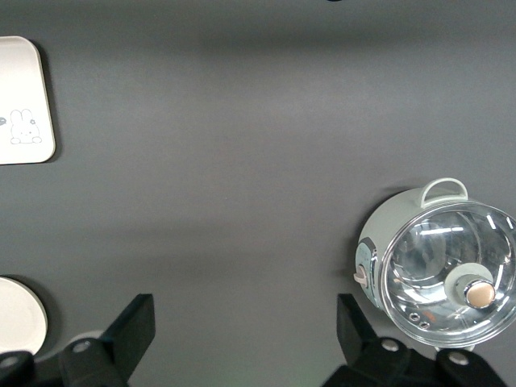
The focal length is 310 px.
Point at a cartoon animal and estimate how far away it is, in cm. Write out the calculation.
Pixel: (24, 129)
Edges: (24, 110), (26, 143)
Size in the image = √((26 - 24)² + (143 - 110)²) = 33 px
Physical size ≈ 6.1 cm
Depth = focal length · physical size / size in the image = 310 · 6.1 / 33 = 57.3 cm
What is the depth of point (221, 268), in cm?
63.3
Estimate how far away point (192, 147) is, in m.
0.587
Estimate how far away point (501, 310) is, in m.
0.511
